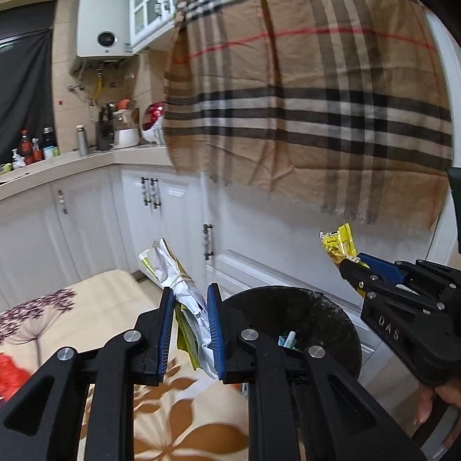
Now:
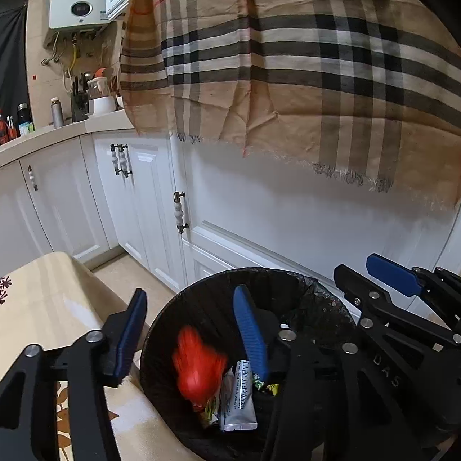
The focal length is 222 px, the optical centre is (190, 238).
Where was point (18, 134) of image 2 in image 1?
[43, 157]
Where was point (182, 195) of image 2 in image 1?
[210, 227]
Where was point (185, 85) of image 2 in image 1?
[219, 136]
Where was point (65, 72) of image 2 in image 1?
[90, 101]
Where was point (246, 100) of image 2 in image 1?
[271, 155]
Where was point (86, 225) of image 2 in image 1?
[110, 249]
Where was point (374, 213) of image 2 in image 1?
[366, 240]
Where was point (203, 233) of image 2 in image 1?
[226, 260]
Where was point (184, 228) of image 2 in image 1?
[210, 255]
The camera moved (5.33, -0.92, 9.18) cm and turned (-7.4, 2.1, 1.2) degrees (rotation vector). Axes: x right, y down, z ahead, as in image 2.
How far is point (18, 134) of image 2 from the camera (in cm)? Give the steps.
Same point in image 1: (43, 157)
Lens distortion: too large to triangulate
Depth by eye ≈ 102.1 cm
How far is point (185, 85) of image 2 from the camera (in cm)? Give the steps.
Same point in image 1: (219, 136)
Lens distortion: too large to triangulate
Depth by eye ≈ 32.2 cm
